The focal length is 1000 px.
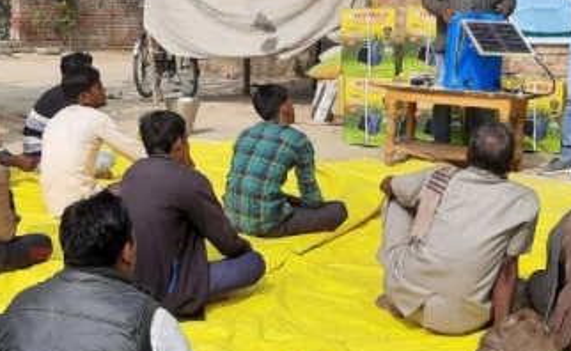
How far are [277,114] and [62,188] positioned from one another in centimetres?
129

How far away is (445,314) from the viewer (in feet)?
12.9

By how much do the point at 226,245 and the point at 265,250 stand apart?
0.94m

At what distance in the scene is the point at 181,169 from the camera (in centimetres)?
401

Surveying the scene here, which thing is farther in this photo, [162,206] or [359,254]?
[359,254]

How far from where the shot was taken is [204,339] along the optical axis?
4.02m

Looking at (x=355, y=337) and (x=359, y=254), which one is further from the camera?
(x=359, y=254)

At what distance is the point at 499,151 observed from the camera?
375cm

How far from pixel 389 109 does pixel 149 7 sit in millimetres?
4763

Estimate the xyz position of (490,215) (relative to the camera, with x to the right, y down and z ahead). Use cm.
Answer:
(76, 15, 373)

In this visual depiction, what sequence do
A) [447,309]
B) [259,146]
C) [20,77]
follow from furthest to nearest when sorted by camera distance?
[20,77] > [259,146] > [447,309]

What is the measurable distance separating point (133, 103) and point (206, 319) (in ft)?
26.4

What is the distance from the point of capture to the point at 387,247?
164 inches

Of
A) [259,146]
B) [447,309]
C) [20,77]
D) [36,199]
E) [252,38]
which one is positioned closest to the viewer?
[447,309]

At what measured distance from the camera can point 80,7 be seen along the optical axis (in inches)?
852

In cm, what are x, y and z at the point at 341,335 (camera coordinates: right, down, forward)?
(22, 64, 404)

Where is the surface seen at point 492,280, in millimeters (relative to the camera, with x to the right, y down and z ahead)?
(783, 398, 3841)

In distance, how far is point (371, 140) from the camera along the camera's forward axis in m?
8.54

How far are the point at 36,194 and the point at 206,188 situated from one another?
293 centimetres

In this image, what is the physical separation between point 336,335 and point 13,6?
733 inches

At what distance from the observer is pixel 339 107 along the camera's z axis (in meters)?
9.87

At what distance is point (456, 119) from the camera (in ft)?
26.1

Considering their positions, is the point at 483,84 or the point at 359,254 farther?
the point at 483,84
